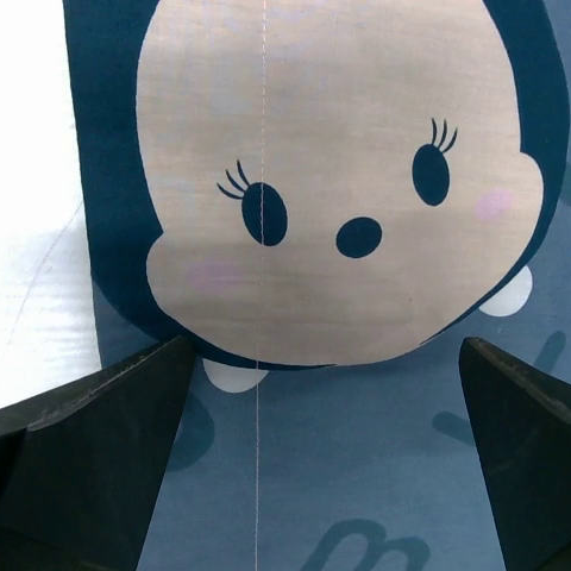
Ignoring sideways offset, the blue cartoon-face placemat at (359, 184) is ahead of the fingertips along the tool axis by 3.6 cm.
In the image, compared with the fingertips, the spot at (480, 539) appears lower.
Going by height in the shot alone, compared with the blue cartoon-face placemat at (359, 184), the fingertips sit lower.
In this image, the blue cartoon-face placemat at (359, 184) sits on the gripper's right.
